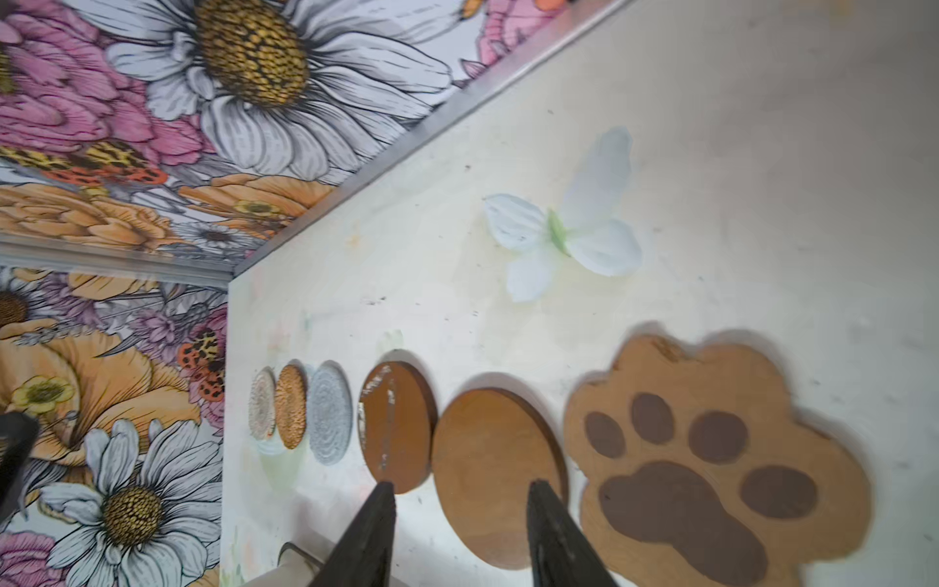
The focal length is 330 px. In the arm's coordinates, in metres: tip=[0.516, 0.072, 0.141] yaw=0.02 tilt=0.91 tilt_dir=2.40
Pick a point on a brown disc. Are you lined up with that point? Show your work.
Brown disc: at (497, 449)
Going straight down, the gripper lands at: (604, 425)
Gap right in the image ≈ -0.069 m
Gap up in the image ≈ -0.024 m
Image right, in the arm's axes = (cos(yaw), sin(yaw)) = (cos(0.02), sin(0.02)) = (1.000, 0.020)
Image up, in the arm's axes = (-sin(yaw), cos(yaw)) = (-0.020, 1.000)
Move = gap right × image right + gap up × image up = -0.069 × (1.000, 0.020) + (-0.024) × (-0.020, 1.000) = (-0.069, -0.025) m
New position = tip + move = (0.516, 0.072) + (-0.069, -0.025) = (0.447, 0.047) m
Distance to move = √((-0.069)² + (-0.025)²) = 0.073 m
Lined up (within 0.02 m)? 0.073 ≥ 0.02, so no
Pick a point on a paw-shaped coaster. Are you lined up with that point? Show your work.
Paw-shaped coaster: at (725, 496)
Going straight down, the gripper lands at: (604, 425)
Gap right in the image ≈ 0.052 m
Gap up in the image ≈ -0.021 m
Image right, in the arm's axes = (cos(yaw), sin(yaw)) = (cos(0.02), sin(0.02)) = (1.000, 0.020)
Image up, in the arm's axes = (-sin(yaw), cos(yaw)) = (-0.020, 1.000)
Move = gap right × image right + gap up × image up = 0.052 × (1.000, 0.020) + (-0.021) × (-0.020, 1.000) = (0.052, -0.020) m
New position = tip + move = (0.516, 0.072) + (0.052, -0.020) = (0.568, 0.052) m
Distance to move = √(0.052² + (-0.020)²) = 0.056 m
Lined up (within 0.02 m)? 0.056 ≥ 0.02, so no
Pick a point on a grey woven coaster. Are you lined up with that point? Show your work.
Grey woven coaster: at (327, 400)
Going straight down, the gripper lands at: (604, 425)
Gap right in the image ≈ -0.318 m
Gap up in the image ≈ -0.018 m, ignoring height (the point only appears above the landing spot because of the viewpoint)
Image right, in the arm's axes = (cos(yaw), sin(yaw)) = (cos(0.02), sin(0.02)) = (1.000, 0.020)
Image up, in the arm's axes = (-sin(yaw), cos(yaw)) = (-0.020, 1.000)
Move = gap right × image right + gap up × image up = -0.318 × (1.000, 0.020) + (-0.018) × (-0.020, 1.000) = (-0.318, -0.024) m
New position = tip + move = (0.516, 0.072) + (-0.318, -0.024) = (0.198, 0.048) m
Distance to move = √((-0.318)² + (-0.024)²) = 0.319 m
Lined up (within 0.02 m)? 0.319 ≥ 0.02, so no
